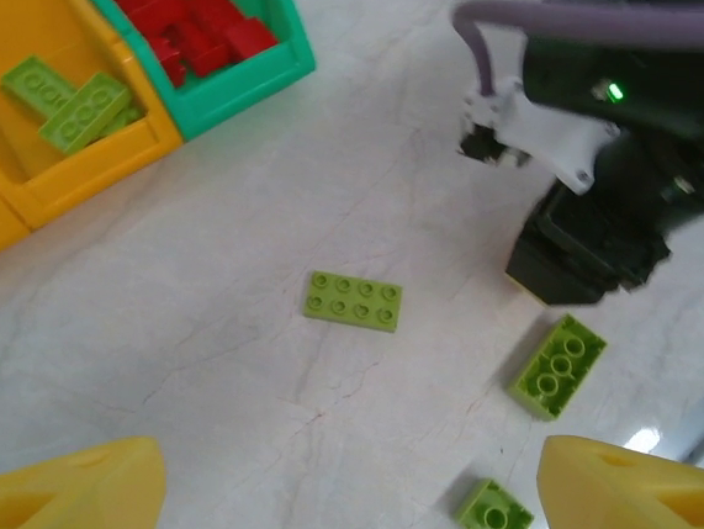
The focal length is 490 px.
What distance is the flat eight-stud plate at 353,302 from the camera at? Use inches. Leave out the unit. 13.0
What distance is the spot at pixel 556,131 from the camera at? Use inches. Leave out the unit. 9.5
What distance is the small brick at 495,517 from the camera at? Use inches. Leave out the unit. 10.7
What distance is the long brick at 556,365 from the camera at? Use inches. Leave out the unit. 12.3
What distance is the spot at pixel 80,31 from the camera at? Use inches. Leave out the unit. 16.2
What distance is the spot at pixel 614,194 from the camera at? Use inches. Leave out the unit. 9.3
